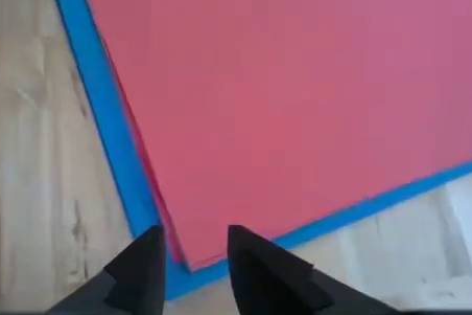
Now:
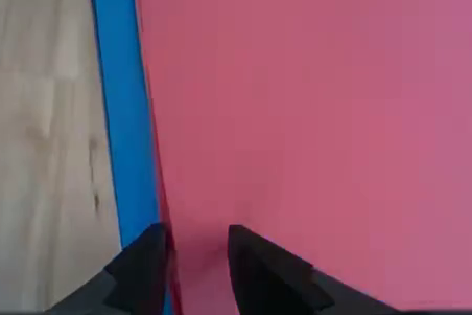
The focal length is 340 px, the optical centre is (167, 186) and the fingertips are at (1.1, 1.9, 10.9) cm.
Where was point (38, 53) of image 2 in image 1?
[27, 22]
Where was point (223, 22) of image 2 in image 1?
out of view
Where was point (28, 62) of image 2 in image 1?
[21, 26]
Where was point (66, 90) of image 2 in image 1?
[50, 45]
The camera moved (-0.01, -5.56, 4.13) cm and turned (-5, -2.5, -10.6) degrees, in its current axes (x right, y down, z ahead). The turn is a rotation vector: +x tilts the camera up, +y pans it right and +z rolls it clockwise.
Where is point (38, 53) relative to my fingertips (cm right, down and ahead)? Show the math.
Same point in image 1: (27, 22)
Lens distortion: small
Without the rotation = (27, 22) rotated by (5, 2.5, 10.6) degrees = (74, -36)
Shift in y = -36 - 53 = -89 px
Pixels from centre = -36 - 186 = -222 px
Depth = (focal length * move down - pixels from centre * move ahead) / shift = (340 * (-5.56) - (-222) * 4.13) / (-89) = (-1890.4 - (-916.86)) / (-89) = -973.54 / (-89) = 10.9 cm
Right of the camera = (x - centre x) * depth / focal length = (38 - 167) * 10.9 / 340 = -4.1 cm
Down from the camera = (y - centre y) * depth / focal length = (53 - 186) * 10.9 / 340 = -4.3 cm
Offset = (right, down, depth) - fingertips = (-4.1, -4.3, 10.9) - (1.1, 1.9, 10.9) = (-5.2, -6.2, 0.0) cm
Would the fingertips close on that exact spot? no
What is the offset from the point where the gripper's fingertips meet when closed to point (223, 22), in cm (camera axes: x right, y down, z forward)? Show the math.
Same point in image 1: out of view, so can't triangulate
Depth: about 12.4 cm
Right of the camera = (x - centre x) * depth / focal length = (223 - 167) * 12.4 / 340 = 2.0 cm
Down from the camera = (y - centre y) * depth / focal length = (22 - 186) * 12.4 / 340 = -6.0 cm
Offset = (right, down, depth) - fingertips = (2.0, -6.0, 12.4) - (1.1, 1.9, 10.9) = (0.9, -7.9, 1.5) cm
Would the fingertips close on that exact spot? no
